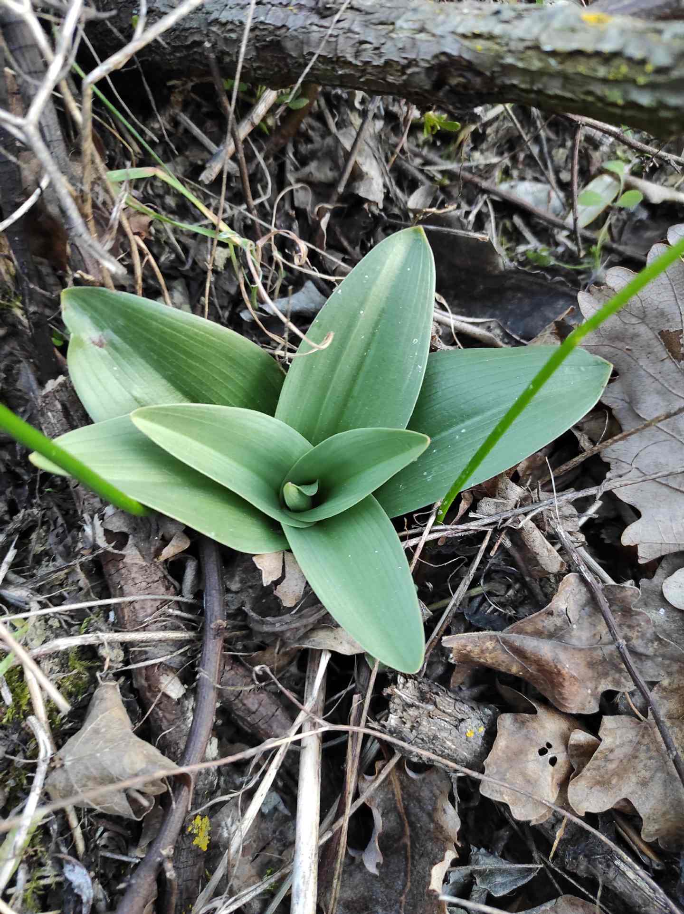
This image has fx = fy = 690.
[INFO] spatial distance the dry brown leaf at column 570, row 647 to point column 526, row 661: 1.6 centimeters.
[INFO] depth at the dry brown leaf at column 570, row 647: 23.3 centimeters.
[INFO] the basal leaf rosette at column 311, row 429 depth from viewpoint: 24.3 centimeters.
